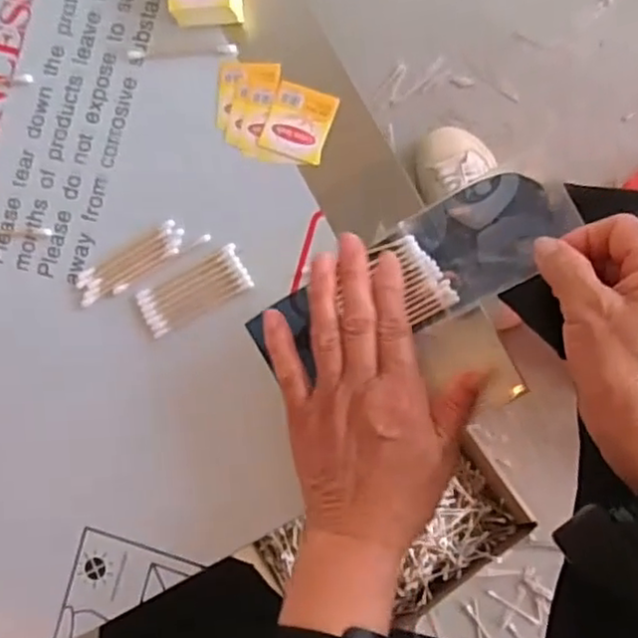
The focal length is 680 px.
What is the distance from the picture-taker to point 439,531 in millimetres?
761

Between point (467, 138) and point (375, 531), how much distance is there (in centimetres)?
61.1

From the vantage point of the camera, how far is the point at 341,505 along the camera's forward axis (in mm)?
349

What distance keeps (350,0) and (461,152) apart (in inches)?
10.43

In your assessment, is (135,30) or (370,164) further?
(135,30)

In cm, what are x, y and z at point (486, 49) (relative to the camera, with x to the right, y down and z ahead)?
(21.8, -34.4, 89.8)

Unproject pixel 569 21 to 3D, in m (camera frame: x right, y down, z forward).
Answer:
(0.320, -0.374, 0.877)

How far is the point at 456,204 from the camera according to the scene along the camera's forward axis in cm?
41.2

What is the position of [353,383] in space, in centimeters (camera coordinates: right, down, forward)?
(1.9, 3.5, 36.4)

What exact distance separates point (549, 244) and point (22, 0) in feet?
1.27

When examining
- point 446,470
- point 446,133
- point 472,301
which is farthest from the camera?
point 446,133

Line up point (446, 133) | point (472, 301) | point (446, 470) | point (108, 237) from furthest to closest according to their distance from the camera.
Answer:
point (446, 133)
point (108, 237)
point (472, 301)
point (446, 470)

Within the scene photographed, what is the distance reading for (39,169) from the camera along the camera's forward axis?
0.48 meters

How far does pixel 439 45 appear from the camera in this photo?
910 mm

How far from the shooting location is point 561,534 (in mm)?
325

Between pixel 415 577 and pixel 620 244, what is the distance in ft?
1.79

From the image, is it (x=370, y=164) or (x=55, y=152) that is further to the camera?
(x=55, y=152)

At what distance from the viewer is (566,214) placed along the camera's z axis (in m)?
0.40

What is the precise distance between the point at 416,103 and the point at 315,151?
1.704 ft

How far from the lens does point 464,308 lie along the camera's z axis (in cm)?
40.4

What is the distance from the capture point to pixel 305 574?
33.8 cm

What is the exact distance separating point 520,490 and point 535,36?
0.57 metres

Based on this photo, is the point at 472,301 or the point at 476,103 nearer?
the point at 472,301
